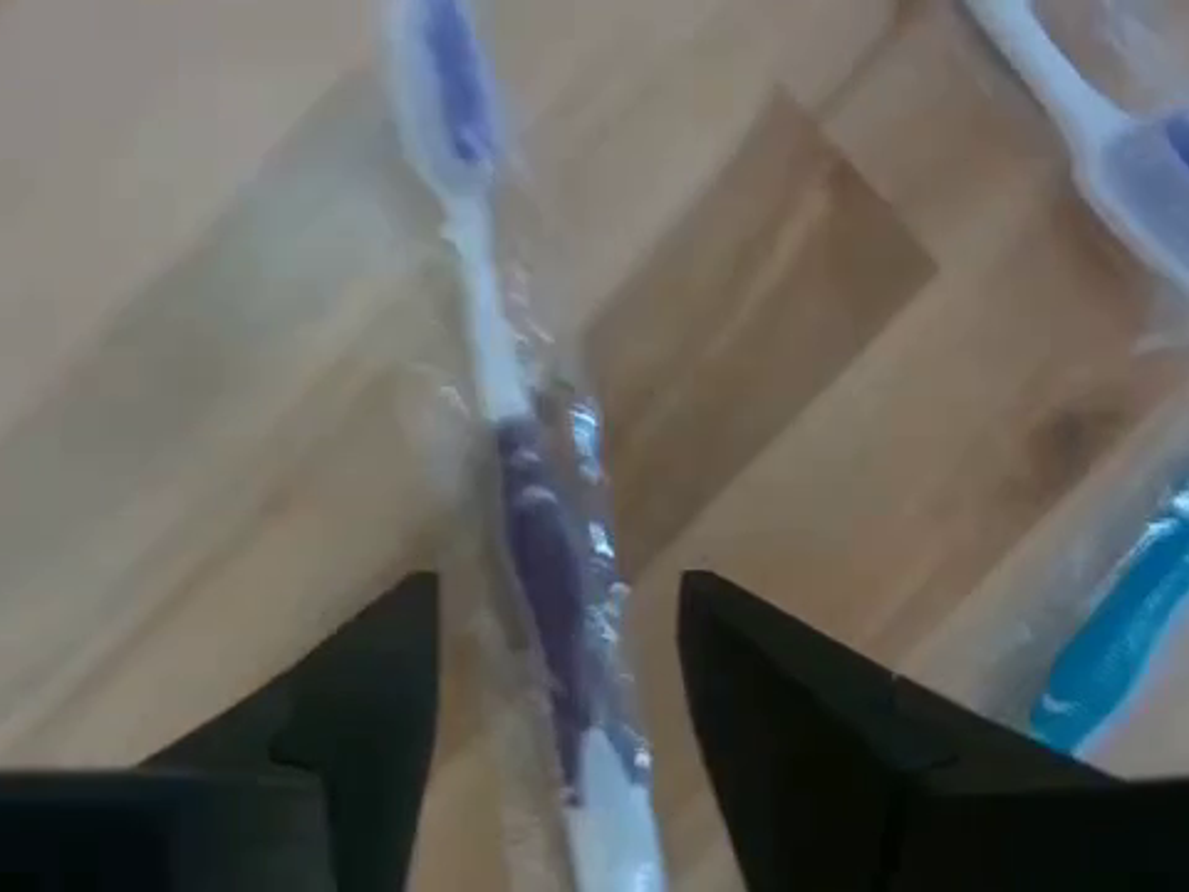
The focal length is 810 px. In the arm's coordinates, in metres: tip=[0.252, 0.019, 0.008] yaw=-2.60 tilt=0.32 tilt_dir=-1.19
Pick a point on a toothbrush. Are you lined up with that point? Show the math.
Toothbrush: pixel (442, 90)
Spot straight below the gripper: (557, 568)
Gap right in the image ≈ -0.018 m
Gap up in the image ≈ 0.074 m
Image right, in the arm's axes = (cos(yaw), sin(yaw)) = (cos(-2.60), sin(-2.60)) = (-0.857, -0.516)
Image up, in the arm's axes = (-sin(yaw), cos(yaw)) = (0.516, -0.857)
Move = gap right × image right + gap up × image up = -0.018 × (-0.857, -0.516) + 0.074 × (0.516, -0.857) = (0.054, -0.054) m
Target = tip + move = (0.252, 0.019) + (0.054, -0.054) = (0.306, -0.035) m
Length of the move = √(0.054² + (-0.054)²) = 0.076 m
Lined up (within 0.02 m)? 0.076 ≥ 0.02, so no
